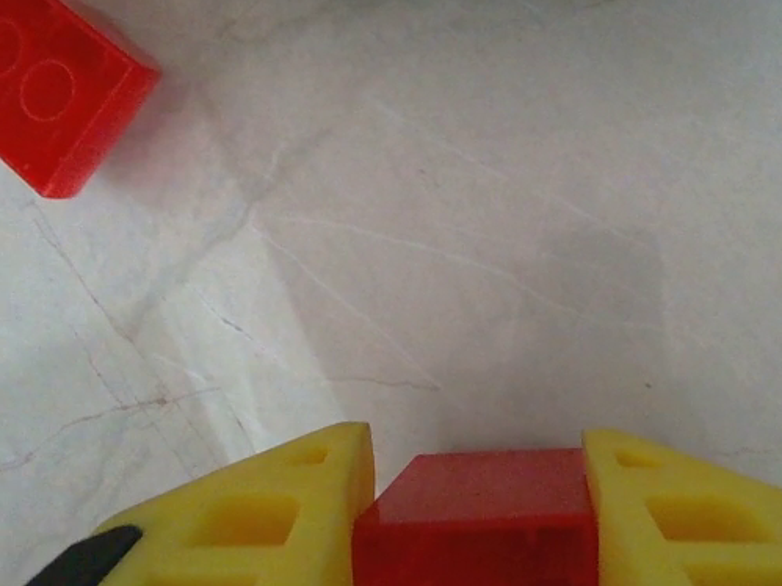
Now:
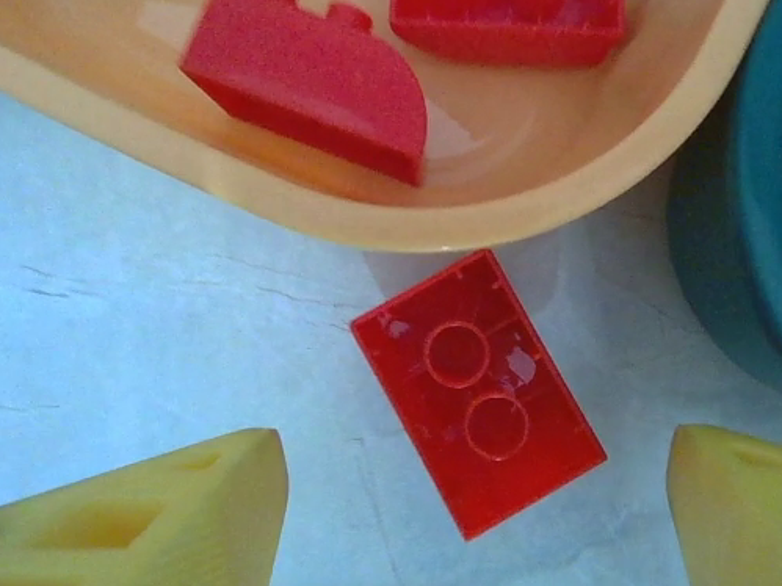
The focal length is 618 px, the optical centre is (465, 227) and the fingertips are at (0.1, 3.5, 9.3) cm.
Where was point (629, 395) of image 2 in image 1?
[241, 50]
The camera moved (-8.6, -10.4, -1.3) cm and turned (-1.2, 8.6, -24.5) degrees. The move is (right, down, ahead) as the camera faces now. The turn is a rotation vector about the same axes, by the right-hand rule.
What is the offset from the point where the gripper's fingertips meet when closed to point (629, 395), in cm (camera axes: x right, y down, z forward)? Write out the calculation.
Match in image 1: (241, 50)
Lens distortion: small
Without the rotation = (241, 50) rotated by (1.2, -8.6, 24.5) degrees = (236, -77)
Disparity in y = -77 - 395 = -472 px
Pixels from centre = -77 - 227 = -304 px
Depth = (focal length × move down - pixels from centre × move ahead) / disparity = (618 × (-10.4) - (-304) × (-1.3)) / (-472) = (-6427.2 - 395.2) / (-472) = -6822.4 / (-472) = 14.5 cm
Right of the camera = (x - centre x) × depth / focal length = (629 - 465) × 14.5 / 618 = 3.8 cm
Down from the camera = (y - centre y) × depth / focal length = (395 - 227) × 14.5 / 618 = 3.9 cm
From the fingertips = (right, down, depth) - fingertips = (3.8, 3.9, 14.5) - (0.1, 3.5, 9.3) = (3.7, 0.4, 5.2) cm
Would the fingertips close on that exact spot? no
